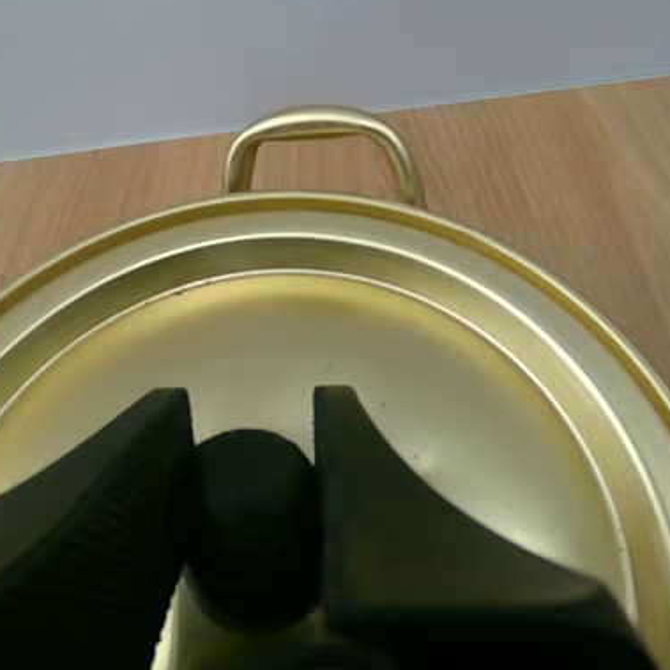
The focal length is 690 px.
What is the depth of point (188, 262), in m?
0.170
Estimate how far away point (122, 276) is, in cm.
16.7
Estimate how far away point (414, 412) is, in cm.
14.9
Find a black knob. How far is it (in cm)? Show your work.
Position in the image: (253, 529)
Opposite edges: (253, 430), (253, 631)
Size in pixels = 631 - 430 = 201 px
True size ≈ 3.2 cm
Depth = focal length × true size / size in pixels = 690 × 3.2 / 201 = 11.0 cm
